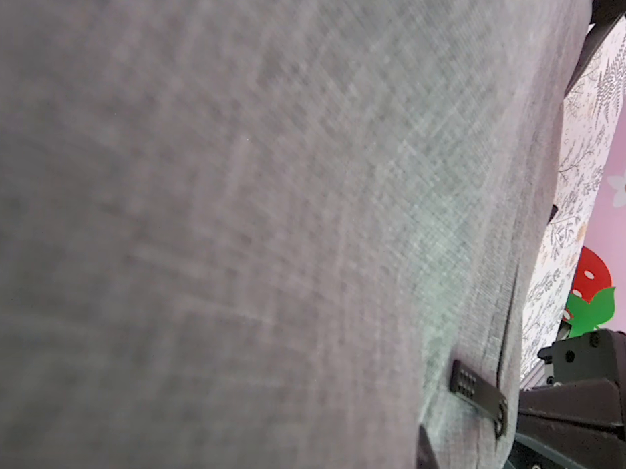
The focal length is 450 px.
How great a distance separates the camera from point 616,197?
0.578 m

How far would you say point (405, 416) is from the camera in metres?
0.079

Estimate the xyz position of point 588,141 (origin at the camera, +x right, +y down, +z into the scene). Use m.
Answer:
(0.312, -0.098, 0.453)

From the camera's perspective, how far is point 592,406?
0.200 m

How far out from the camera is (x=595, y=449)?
0.627ft

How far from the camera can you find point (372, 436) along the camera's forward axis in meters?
0.072

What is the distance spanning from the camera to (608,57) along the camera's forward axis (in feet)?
1.351

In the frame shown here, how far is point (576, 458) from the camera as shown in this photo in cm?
19.1

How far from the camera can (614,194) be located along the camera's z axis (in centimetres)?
57.9

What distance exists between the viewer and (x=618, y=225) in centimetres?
58.8
